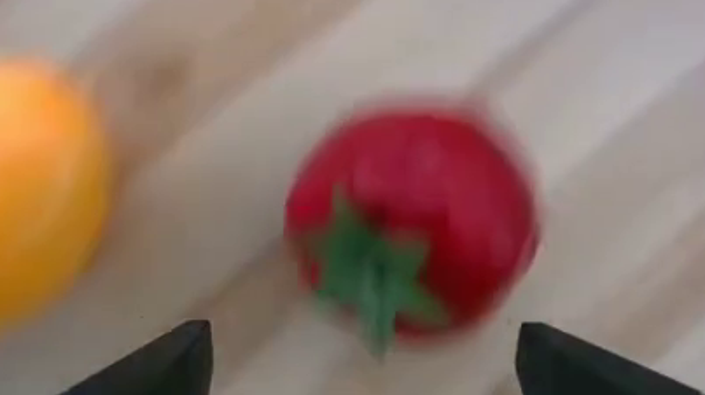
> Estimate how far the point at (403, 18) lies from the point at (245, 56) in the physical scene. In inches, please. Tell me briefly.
Roughly 2.7 inches.
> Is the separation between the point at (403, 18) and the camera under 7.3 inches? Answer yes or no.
No.
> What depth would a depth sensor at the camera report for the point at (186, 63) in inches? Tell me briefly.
About 9.1 inches.
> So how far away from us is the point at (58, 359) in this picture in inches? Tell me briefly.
It's 8.7 inches away.
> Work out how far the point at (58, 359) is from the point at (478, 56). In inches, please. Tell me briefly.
8.4 inches
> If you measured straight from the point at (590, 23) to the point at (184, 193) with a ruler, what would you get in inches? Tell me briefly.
Just about 7.0 inches.
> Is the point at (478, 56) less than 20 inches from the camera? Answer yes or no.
Yes.
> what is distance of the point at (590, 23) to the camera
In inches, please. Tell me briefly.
The point at (590, 23) sits about 9.4 inches away.
